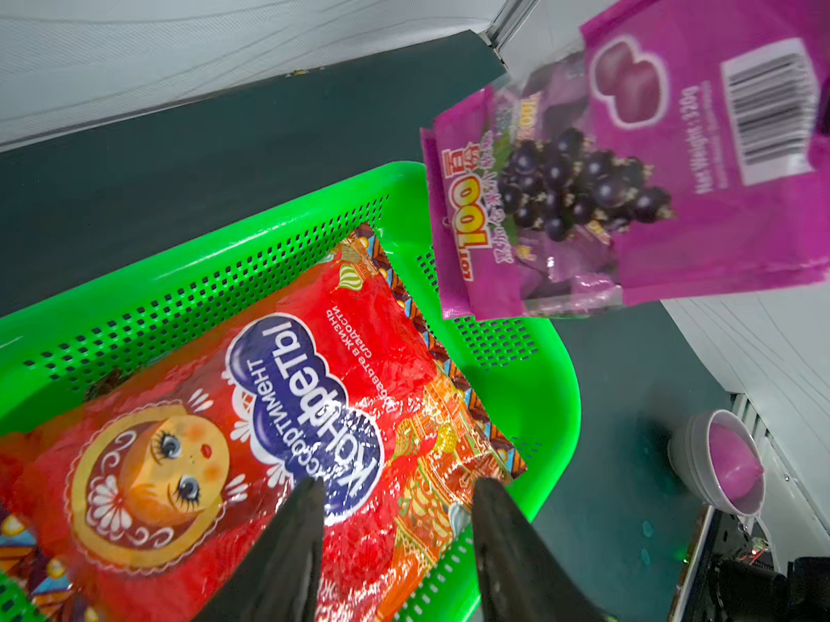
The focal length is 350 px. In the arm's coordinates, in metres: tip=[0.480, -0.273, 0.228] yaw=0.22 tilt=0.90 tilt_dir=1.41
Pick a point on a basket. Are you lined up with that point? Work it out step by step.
Basket: pixel (16, 372)
Going straight down, the gripper lands at: (312, 467)
Offset right in the image ≈ -0.141 m
Offset up in the image ≈ 0.043 m
Image right, in the arm's axes = (cos(yaw), sin(yaw)) = (cos(0.22), sin(0.22)) = (0.976, 0.218)
Image up, in the arm's axes = (-sin(yaw), cos(yaw)) = (-0.218, 0.976)
Move = offset right × image right + offset up × image up = -0.141 × (0.976, 0.218) + 0.043 × (-0.218, 0.976) = (-0.147, 0.011) m
Target = tip + move = (0.480, -0.273) + (-0.147, 0.011) = (0.333, -0.262) m
Distance to move = √((-0.147)² + 0.011²) = 0.147 m
Lined up (within 0.02 m)? 0.147 ≥ 0.02, so no
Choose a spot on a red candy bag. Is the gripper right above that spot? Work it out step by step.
Red candy bag: pixel (126, 502)
Going straight down, the gripper lands at: (312, 467)
Offset right in the image ≈ -0.083 m
Offset up in the image ≈ -0.011 m
Image right, in the arm's axes = (cos(yaw), sin(yaw)) = (cos(0.22), sin(0.22)) = (0.976, 0.218)
Image up, in the arm's axes = (-sin(yaw), cos(yaw)) = (-0.218, 0.976)
Move = offset right × image right + offset up × image up = -0.083 × (0.976, 0.218) + (-0.011) × (-0.218, 0.976) = (-0.079, -0.029) m
Target = tip + move = (0.480, -0.273) + (-0.079, -0.029) = (0.401, -0.302) m
Distance to move = √((-0.079)² + (-0.029)²) = 0.084 m
Lined up (within 0.02 m)? 0.084 ≥ 0.02, so no
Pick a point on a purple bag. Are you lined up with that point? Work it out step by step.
Purple bag: pixel (641, 175)
Going straight down, the gripper lands at: (312, 467)
Offset right in the image ≈ 0.101 m
Offset up in the image ≈ 0.115 m
Image right, in the arm's axes = (cos(yaw), sin(yaw)) = (cos(0.22), sin(0.22)) = (0.976, 0.218)
Image up, in the arm's axes = (-sin(yaw), cos(yaw)) = (-0.218, 0.976)
Move = offset right × image right + offset up × image up = 0.101 × (0.976, 0.218) + 0.115 × (-0.218, 0.976) = (0.074, 0.134) m
Target = tip + move = (0.480, -0.273) + (0.074, 0.134) = (0.554, -0.139) m
Distance to move = √(0.074² + 0.134²) = 0.153 m
Lined up (within 0.02 m)? 0.153 ≥ 0.02, so no
